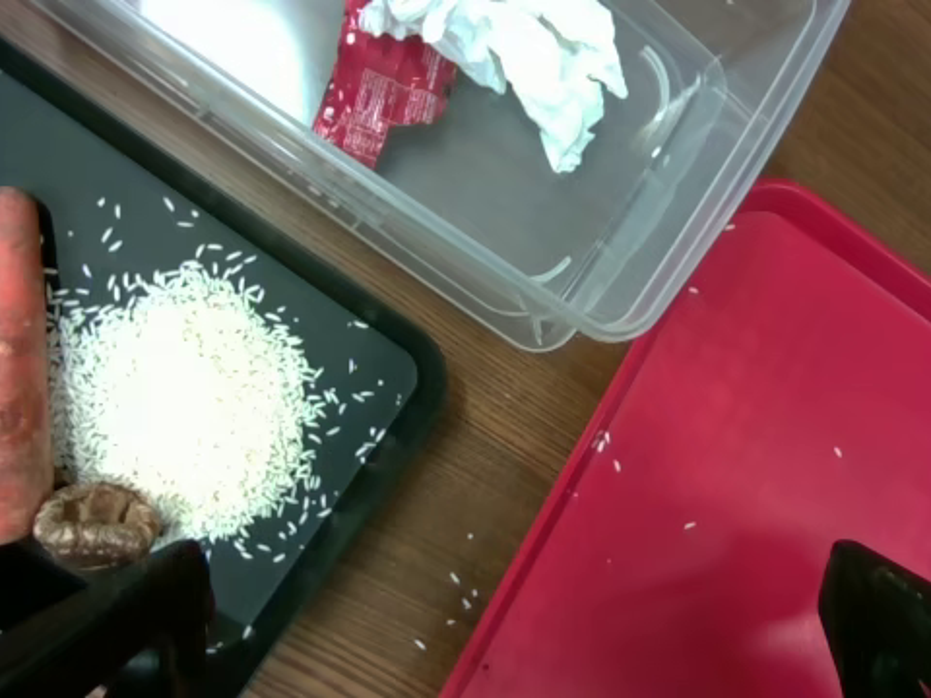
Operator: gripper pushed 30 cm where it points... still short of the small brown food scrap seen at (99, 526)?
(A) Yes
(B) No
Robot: (B)
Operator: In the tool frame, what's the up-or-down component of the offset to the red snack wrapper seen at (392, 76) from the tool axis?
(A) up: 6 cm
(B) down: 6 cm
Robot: (A)
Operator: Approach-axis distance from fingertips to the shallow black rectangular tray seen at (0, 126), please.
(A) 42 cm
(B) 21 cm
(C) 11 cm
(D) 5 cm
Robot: (B)
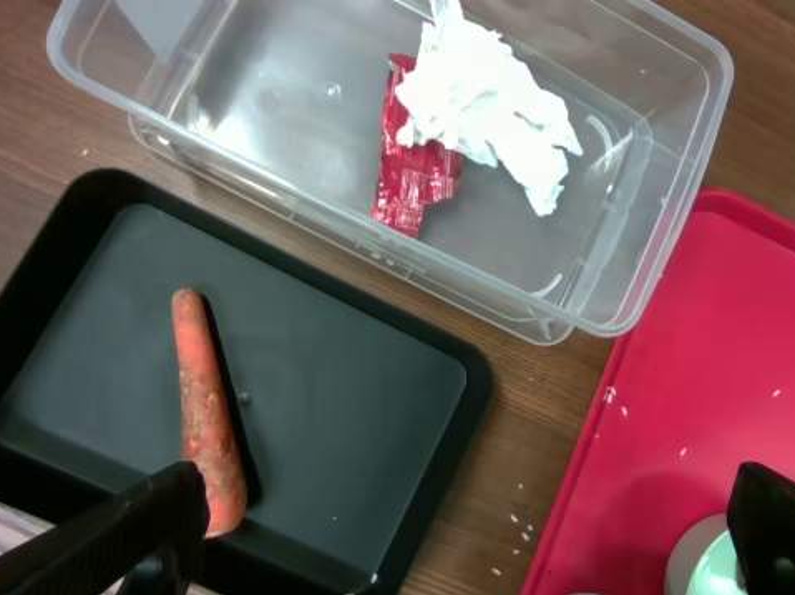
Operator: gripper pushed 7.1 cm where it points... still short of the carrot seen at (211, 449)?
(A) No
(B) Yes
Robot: (B)
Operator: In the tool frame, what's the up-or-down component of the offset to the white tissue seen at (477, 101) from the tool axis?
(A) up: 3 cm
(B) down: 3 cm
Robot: (A)
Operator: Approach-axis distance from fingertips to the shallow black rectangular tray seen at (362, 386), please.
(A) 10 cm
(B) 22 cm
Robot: (B)
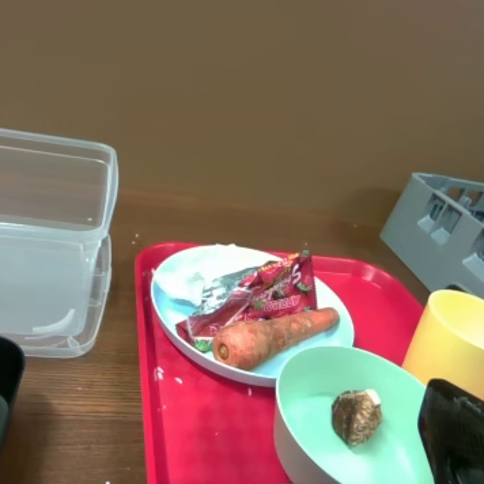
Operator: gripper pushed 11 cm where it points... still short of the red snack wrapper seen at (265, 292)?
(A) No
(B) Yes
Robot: (B)
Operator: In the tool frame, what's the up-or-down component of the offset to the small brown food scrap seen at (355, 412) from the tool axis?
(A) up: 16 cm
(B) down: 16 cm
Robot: (B)
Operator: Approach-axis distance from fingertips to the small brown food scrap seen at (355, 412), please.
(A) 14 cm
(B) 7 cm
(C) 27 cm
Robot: (A)
